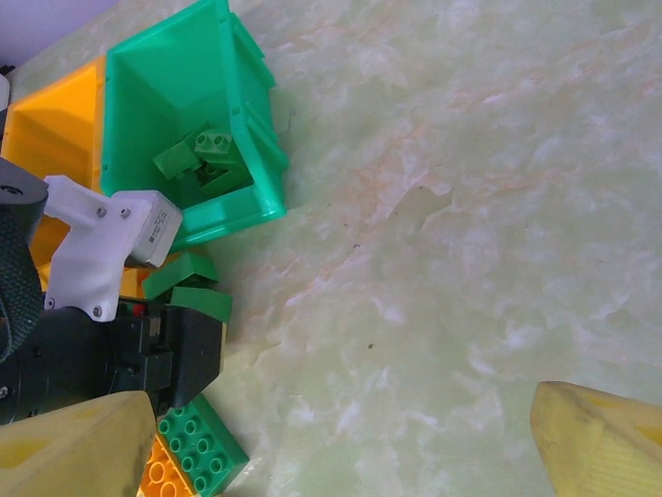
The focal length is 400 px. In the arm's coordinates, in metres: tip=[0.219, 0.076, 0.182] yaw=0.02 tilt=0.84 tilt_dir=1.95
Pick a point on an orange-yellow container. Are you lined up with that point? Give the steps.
Orange-yellow container: pixel (54, 128)
Spot straight below the gripper: (447, 394)
Gap right in the picture ≈ -0.343 m
Gap up in the picture ≈ 0.254 m
Picture right, in the arm's axes = (cos(yaw), sin(yaw)) = (cos(0.02), sin(0.02)) = (1.000, 0.020)
Picture up, in the arm's axes = (-sin(yaw), cos(yaw)) = (-0.020, 1.000)
Move = gap right × picture right + gap up × picture up = -0.343 × (1.000, 0.020) + 0.254 × (-0.020, 1.000) = (-0.348, 0.247) m
New position = tip + move = (0.219, 0.076) + (-0.348, 0.247) = (-0.129, 0.323) m
Length of the move = √((-0.348)² + 0.247²) = 0.427 m
Lined up (within 0.02 m)? 0.427 ≥ 0.02, so no
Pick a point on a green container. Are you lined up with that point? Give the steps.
Green container: pixel (191, 71)
Spot straight below the gripper: (447, 394)
Gap right in the picture ≈ -0.189 m
Gap up in the picture ≈ 0.280 m
Picture right, in the arm's axes = (cos(yaw), sin(yaw)) = (cos(0.02), sin(0.02)) = (1.000, 0.020)
Picture up, in the arm's axes = (-sin(yaw), cos(yaw)) = (-0.020, 1.000)
Move = gap right × picture right + gap up × picture up = -0.189 × (1.000, 0.020) + 0.280 × (-0.020, 1.000) = (-0.195, 0.276) m
New position = tip + move = (0.219, 0.076) + (-0.195, 0.276) = (0.024, 0.352) m
Length of the move = √((-0.195)² + 0.276²) = 0.338 m
Lined up (within 0.02 m)? 0.338 ≥ 0.02, so no
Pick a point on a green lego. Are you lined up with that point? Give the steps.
Green lego: pixel (208, 452)
Spot straight below the gripper: (447, 394)
Gap right in the picture ≈ -0.157 m
Gap up in the picture ≈ -0.034 m
Picture right, in the arm's axes = (cos(yaw), sin(yaw)) = (cos(0.02), sin(0.02)) = (1.000, 0.020)
Picture up, in the arm's axes = (-sin(yaw), cos(yaw)) = (-0.020, 1.000)
Move = gap right × picture right + gap up × picture up = -0.157 × (1.000, 0.020) + (-0.034) × (-0.020, 1.000) = (-0.156, -0.037) m
New position = tip + move = (0.219, 0.076) + (-0.156, -0.037) = (0.063, 0.039) m
Length of the move = √((-0.156)² + (-0.037)²) = 0.160 m
Lined up (within 0.02 m)? 0.160 ≥ 0.02, so no
